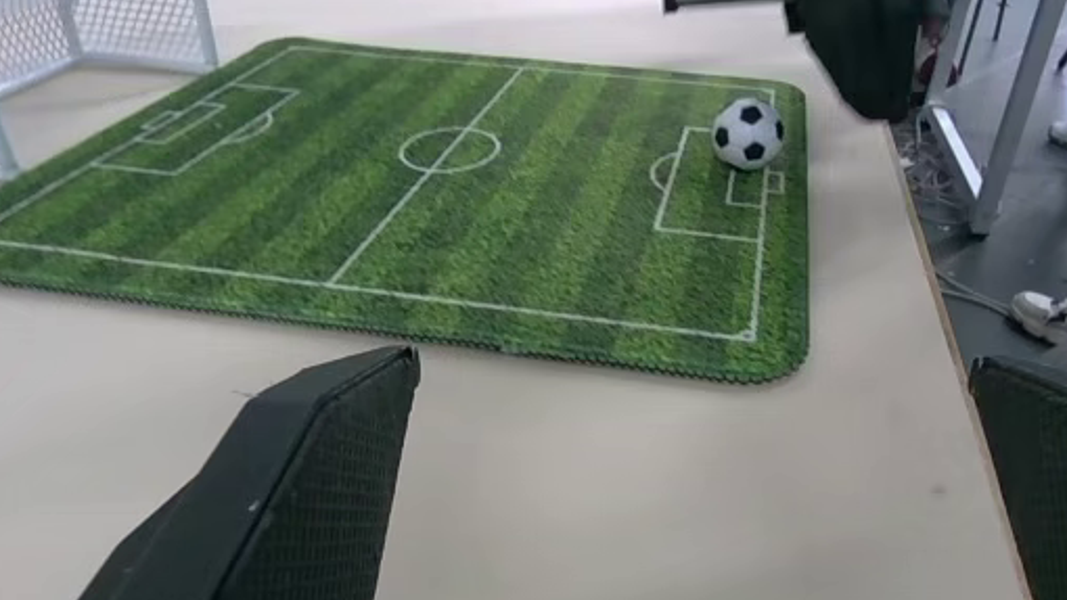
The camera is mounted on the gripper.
Operator: how far is the soccer ball from the camera along each axis (x right, y down, z forward)? give three numbers in centimetres.
Robot: 3.5, -6.4, 26.1
Operator: Express the location of the goal relative to the camera as a 3D vector in centimetres, with the axes being x right, y down, z forward.
Robot: -22.5, -13.0, 34.4
